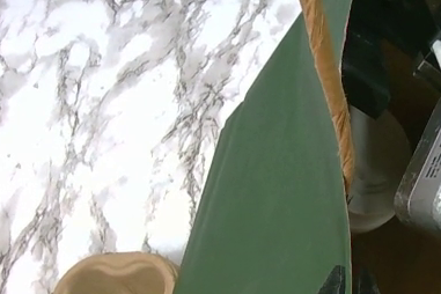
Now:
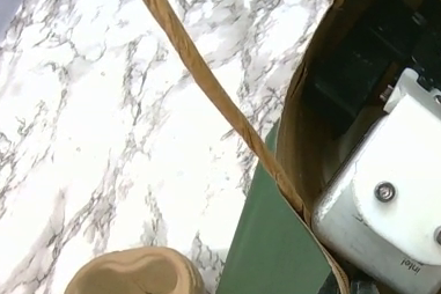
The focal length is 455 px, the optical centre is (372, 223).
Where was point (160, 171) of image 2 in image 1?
[103, 180]
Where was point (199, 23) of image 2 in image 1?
[130, 24]
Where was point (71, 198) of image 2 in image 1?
[15, 216]
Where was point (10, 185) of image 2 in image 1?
out of view
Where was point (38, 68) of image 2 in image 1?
out of view
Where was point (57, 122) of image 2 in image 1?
out of view
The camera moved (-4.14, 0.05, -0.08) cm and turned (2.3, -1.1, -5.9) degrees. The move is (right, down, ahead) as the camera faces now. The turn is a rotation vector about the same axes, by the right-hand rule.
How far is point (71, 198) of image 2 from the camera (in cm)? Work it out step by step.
In image 1: (15, 216)
Lens distortion: too large to triangulate
Estimated depth ≈ 46.2 cm
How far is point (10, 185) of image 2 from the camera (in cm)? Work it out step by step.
In image 1: out of view, so can't triangulate
Estimated depth ≈ 47.7 cm
